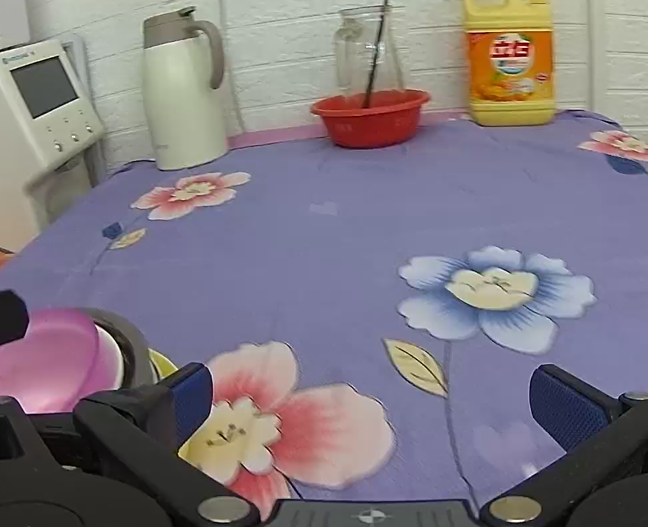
Please compute the straight-line distance between the surface at (396,394) and the surface at (367,87). In millimetres, please. No need to be exact. Write numbers in words.
=> five hundred forty-five millimetres
What's the distance to the surface at (367,87) from the camera position? In millimetres, please. No need to be exact. Write numbers in words.
=> six hundred ninety-seven millimetres
Can you measure the surface at (113,139) to the surface at (474,111)? In millimetres, please. No need to be exact. Write numbers in words.
=> six hundred seventy-three millimetres
Measure how far the surface at (438,468) and the surface at (352,120) are from each other. In millimetres, please. No need to be exact. Write numbers in words.
=> five hundred forty-eight millimetres
The surface at (352,120) nearer to the lens than the surface at (438,468)?
=> no
Which has the larger depth value, the surface at (396,394) or the surface at (474,111)?
=> the surface at (474,111)
